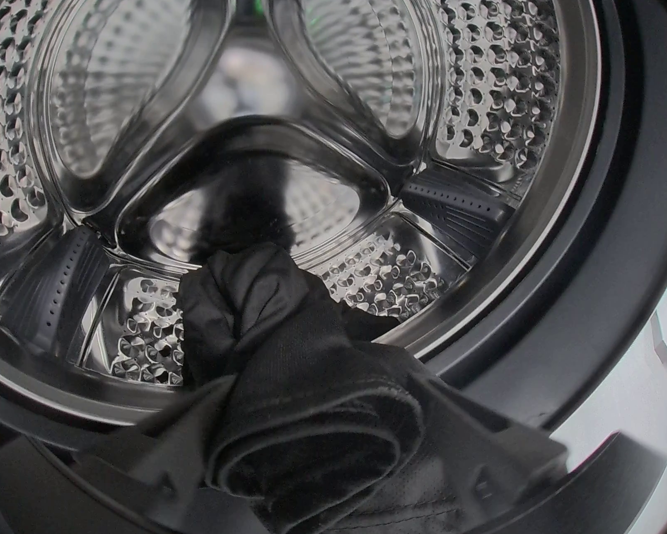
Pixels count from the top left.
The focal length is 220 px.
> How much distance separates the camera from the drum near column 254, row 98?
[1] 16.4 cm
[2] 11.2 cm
1
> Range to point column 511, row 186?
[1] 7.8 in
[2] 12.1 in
1
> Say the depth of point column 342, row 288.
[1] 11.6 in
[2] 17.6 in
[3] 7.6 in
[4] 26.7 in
1
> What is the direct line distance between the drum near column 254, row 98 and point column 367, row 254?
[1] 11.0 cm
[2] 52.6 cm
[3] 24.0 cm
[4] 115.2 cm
3
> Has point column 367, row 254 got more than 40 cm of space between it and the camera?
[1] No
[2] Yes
1
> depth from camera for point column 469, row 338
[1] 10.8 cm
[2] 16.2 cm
1
